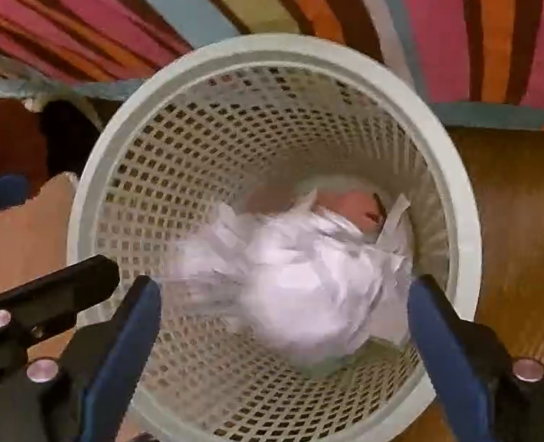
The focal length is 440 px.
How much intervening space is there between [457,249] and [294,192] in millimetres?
229

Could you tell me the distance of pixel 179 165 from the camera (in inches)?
12.68

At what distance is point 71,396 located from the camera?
73mm

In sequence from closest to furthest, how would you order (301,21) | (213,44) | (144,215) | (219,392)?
(301,21) → (213,44) → (219,392) → (144,215)

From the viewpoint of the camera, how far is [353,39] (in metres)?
0.219

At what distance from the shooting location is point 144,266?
320 millimetres

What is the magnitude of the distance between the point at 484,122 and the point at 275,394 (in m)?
0.251

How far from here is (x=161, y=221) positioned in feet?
1.093

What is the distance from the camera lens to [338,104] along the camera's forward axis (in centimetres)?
26.1

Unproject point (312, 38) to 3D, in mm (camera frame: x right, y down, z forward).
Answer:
(21, -96, 219)

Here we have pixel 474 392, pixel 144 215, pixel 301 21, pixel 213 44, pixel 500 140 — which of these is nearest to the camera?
pixel 474 392

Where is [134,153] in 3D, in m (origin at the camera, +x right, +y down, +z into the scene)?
(-0.093, -0.044, 0.288)

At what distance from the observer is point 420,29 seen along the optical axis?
0.640 ft

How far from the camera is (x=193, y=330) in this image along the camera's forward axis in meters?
0.325

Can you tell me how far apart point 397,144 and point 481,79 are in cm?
6.6

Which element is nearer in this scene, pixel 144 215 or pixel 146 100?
pixel 146 100

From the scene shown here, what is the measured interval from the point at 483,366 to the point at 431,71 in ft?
0.666

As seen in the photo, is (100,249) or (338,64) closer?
(338,64)

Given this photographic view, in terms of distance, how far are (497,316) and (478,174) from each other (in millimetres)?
135

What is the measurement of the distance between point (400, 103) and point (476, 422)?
0.540 feet

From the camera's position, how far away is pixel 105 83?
0.372 m

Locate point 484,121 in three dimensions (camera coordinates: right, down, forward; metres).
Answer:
(0.163, -0.073, 0.304)

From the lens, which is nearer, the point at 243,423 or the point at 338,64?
the point at 338,64
